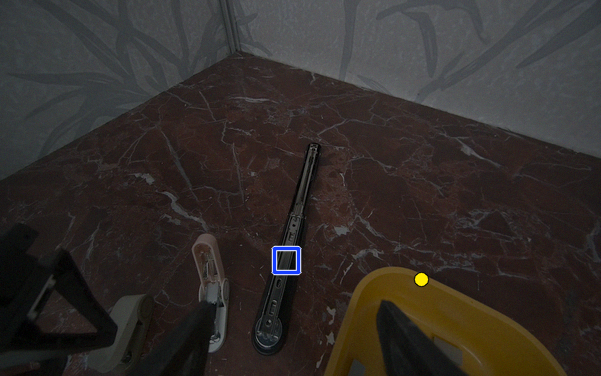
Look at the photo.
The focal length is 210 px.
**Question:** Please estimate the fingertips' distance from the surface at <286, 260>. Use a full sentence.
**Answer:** The surface at <286, 260> is located 0.159 metres from the end effector's fingertips.

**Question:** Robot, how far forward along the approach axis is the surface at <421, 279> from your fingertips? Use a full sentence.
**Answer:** The gripper's remaining advance to be level with the surface at <421, 279> is 0.079 metres.

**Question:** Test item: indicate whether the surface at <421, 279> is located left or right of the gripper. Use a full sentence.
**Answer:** Aligning the TCP with the surface at <421, 279> requires a shift to the right.

